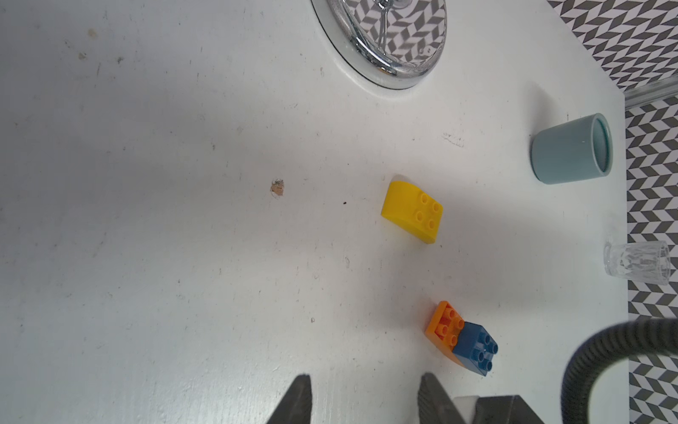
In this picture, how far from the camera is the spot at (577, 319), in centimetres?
Approx. 45.3 cm.
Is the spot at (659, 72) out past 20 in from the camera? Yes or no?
Yes.
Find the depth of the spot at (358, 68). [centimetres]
Approx. 25.4 cm.
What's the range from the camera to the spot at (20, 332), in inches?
Approx. 5.5 in.
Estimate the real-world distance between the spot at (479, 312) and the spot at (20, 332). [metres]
Approx. 0.365 m.
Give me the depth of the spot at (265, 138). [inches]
Approx. 8.2 in.
